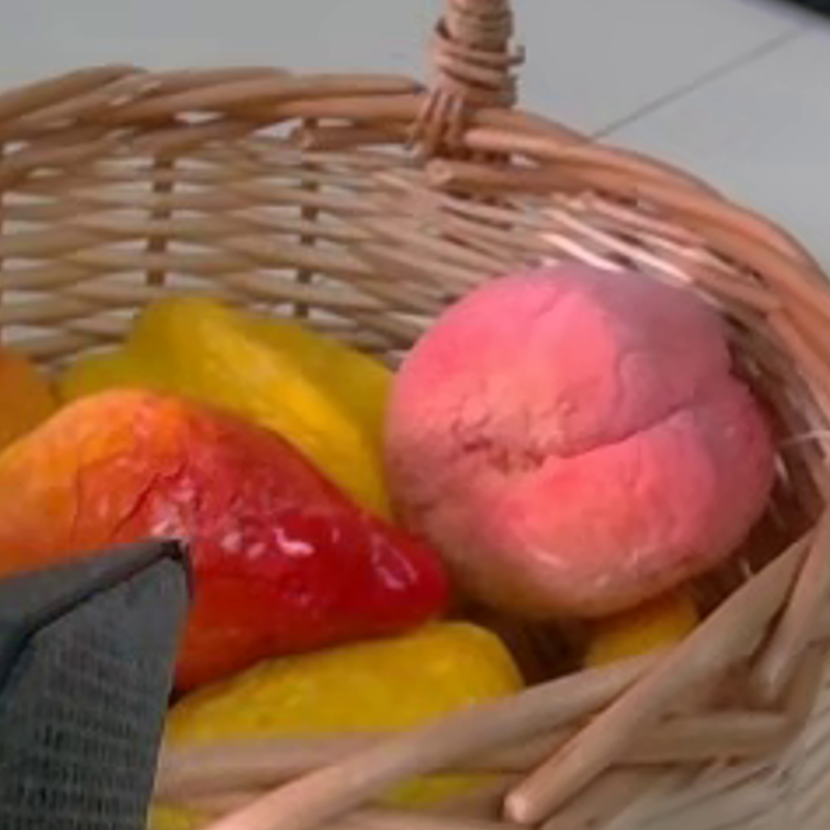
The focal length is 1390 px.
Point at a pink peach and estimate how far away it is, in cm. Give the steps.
Position in the image: (576, 432)
Edge pixels: (495, 281), (647, 597)
Size in the image = sqrt((647 - 495)**2 + (597 - 281)**2) = 351 px
Real size ~ 5.7 cm
Depth = focal length * real size / size in the image = 1390 * 5.7 / 351 = 22.6 cm
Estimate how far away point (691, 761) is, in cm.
14.7
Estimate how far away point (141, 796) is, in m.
0.095
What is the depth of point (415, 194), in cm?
28.5
